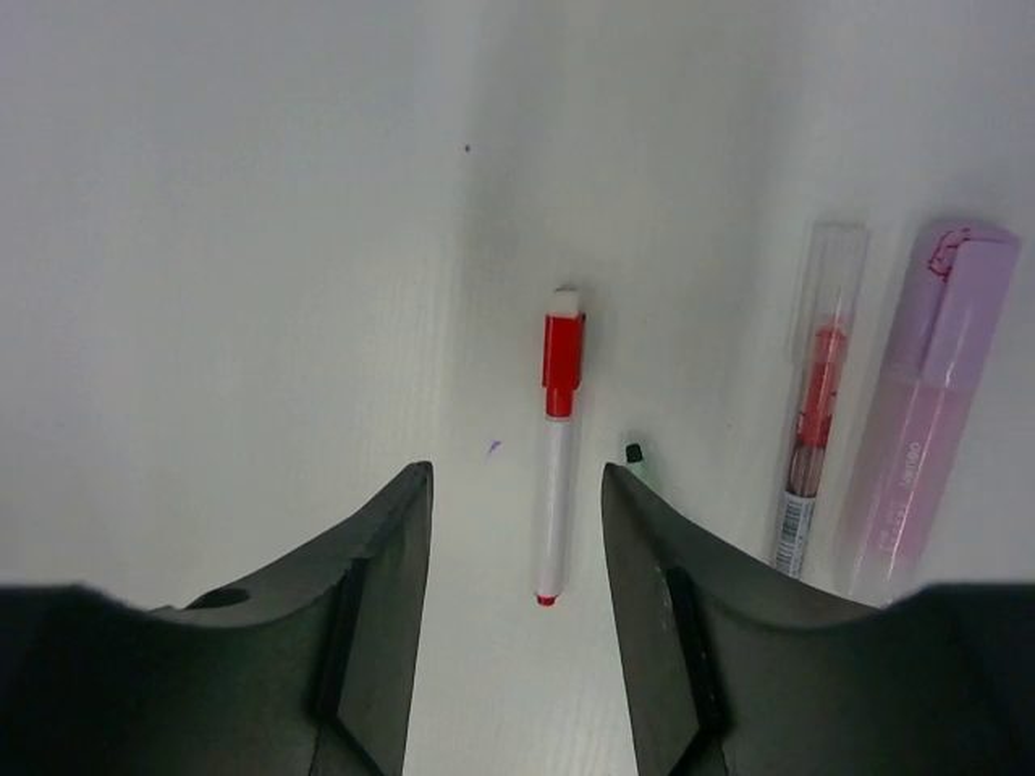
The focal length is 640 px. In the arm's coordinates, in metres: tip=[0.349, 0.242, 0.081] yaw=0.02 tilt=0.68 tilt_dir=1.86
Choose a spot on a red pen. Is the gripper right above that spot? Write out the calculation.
Red pen: pixel (557, 469)
Going straight down, the gripper lands at: (558, 415)
Error right in the image: about -0.001 m
Error up in the image: about -0.021 m
Image right, in the arm's axes = (cos(yaw), sin(yaw)) = (cos(0.02), sin(0.02)) = (1.000, 0.020)
Image up, in the arm's axes = (-sin(yaw), cos(yaw)) = (-0.020, 1.000)
Move = error right * image right + error up * image up = -0.001 * (1.000, 0.020) + (-0.021) * (-0.020, 1.000) = (-0.001, -0.021) m
New position = tip + move = (0.349, 0.242) + (-0.001, -0.021) = (0.348, 0.221) m
Length of the move = sqrt((-0.001)^2 + (-0.021)^2) = 0.021 m
Lined up (within 0.02 m)? 0.021 >= 0.02, so no
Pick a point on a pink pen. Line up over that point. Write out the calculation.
Pink pen: pixel (925, 404)
Going straight down, the gripper lands at: (558, 415)
Error right in the image: about 0.107 m
Error up in the image: about 0.008 m
Image right, in the arm's axes = (cos(yaw), sin(yaw)) = (cos(0.02), sin(0.02)) = (1.000, 0.020)
Image up, in the arm's axes = (-sin(yaw), cos(yaw)) = (-0.020, 1.000)
Move = error right * image right + error up * image up = 0.107 * (1.000, 0.020) + 0.008 * (-0.020, 1.000) = (0.107, 0.010) m
New position = tip + move = (0.349, 0.242) + (0.107, 0.010) = (0.456, 0.252) m
Length of the move = sqrt(0.107^2 + 0.010^2) = 0.107 m
Lined up before the move (within 0.02 m)? 0.107 >= 0.02, so no
